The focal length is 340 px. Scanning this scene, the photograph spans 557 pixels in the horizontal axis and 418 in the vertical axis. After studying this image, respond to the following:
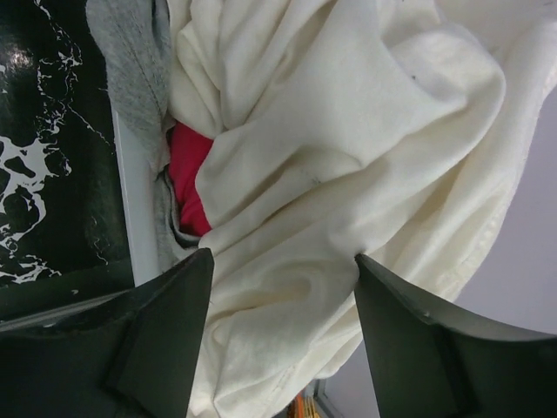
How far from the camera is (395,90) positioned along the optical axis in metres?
0.128

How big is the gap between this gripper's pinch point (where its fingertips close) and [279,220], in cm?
1.6

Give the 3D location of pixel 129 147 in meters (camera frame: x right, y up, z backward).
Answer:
(-0.072, 0.031, -0.160)

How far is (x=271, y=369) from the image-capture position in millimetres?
159

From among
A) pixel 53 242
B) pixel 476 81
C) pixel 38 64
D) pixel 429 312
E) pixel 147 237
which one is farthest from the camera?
pixel 53 242

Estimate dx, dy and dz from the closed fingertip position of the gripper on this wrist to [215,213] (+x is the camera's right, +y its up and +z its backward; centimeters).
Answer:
(-3.1, 1.9, -1.7)

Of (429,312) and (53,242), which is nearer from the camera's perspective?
(429,312)

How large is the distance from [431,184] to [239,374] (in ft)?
0.415

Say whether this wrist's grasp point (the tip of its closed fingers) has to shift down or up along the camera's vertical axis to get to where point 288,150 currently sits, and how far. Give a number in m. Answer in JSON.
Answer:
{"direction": "up", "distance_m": 0.045}

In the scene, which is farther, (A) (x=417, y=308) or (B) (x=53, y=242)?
(B) (x=53, y=242)

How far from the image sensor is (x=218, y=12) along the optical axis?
134 millimetres

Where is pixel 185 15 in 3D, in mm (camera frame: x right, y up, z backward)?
(-39, 80, -137)

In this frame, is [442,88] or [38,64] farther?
[38,64]

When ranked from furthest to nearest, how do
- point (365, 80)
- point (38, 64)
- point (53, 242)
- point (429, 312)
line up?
point (53, 242), point (38, 64), point (365, 80), point (429, 312)

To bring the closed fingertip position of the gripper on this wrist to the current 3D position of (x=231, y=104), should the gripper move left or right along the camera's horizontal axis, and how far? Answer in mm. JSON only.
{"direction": "left", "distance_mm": 19}

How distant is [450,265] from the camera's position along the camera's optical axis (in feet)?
0.545

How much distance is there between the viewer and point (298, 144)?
0.136 meters

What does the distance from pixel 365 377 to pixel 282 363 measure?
316 millimetres

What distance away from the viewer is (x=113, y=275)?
0.292m

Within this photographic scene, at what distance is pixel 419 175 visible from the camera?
138mm

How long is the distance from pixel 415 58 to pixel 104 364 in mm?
150

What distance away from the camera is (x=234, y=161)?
148mm

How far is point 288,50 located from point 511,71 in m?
0.112

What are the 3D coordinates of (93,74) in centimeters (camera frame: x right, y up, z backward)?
(-12.9, 9.4, -23.0)

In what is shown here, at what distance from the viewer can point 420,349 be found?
7.1cm

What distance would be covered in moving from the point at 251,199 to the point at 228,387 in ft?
0.305

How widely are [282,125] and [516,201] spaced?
0.720 ft
